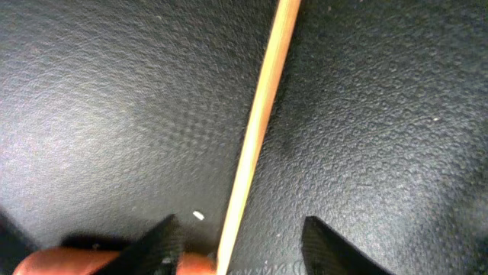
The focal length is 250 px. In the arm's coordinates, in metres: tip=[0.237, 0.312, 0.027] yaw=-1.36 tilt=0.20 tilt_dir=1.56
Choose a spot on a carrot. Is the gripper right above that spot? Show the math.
Carrot: pixel (46, 264)
Going straight down, the gripper lands at: (253, 183)
Offset right in the picture: about -0.128 m
Offset up in the picture: about -0.065 m
Picture right, in the arm's axes = (cos(yaw), sin(yaw)) = (cos(-1.36), sin(-1.36)) = (0.209, -0.978)
Picture up, in the arm's axes = (-sin(yaw), cos(yaw)) = (0.978, 0.209)
Move = offset right * picture right + offset up * picture up = -0.128 * (0.209, -0.978) + (-0.065) * (0.978, 0.209) = (-0.090, 0.112) m
New position = tip + move = (0.237, 0.312) + (-0.090, 0.112) = (0.147, 0.424) m
Length of the move = sqrt((-0.090)^2 + 0.112^2) = 0.144 m
Lined up (within 0.02 m)? 0.144 >= 0.02, so no
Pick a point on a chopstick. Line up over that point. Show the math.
Chopstick: pixel (260, 125)
Going straight down, the gripper lands at: (253, 183)
Offset right in the picture: about 0.003 m
Offset up in the picture: about 0.031 m
Picture right, in the arm's axes = (cos(yaw), sin(yaw)) = (cos(-1.36), sin(-1.36)) = (0.209, -0.978)
Picture up, in the arm's axes = (-sin(yaw), cos(yaw)) = (0.978, 0.209)
Move = offset right * picture right + offset up * picture up = 0.003 * (0.209, -0.978) + 0.031 * (0.978, 0.209) = (0.031, 0.004) m
New position = tip + move = (0.237, 0.312) + (0.031, 0.004) = (0.268, 0.316) m
Length of the move = sqrt(0.031^2 + 0.004^2) = 0.031 m
Lined up before moving (within 0.02 m)? 0.031 >= 0.02, so no
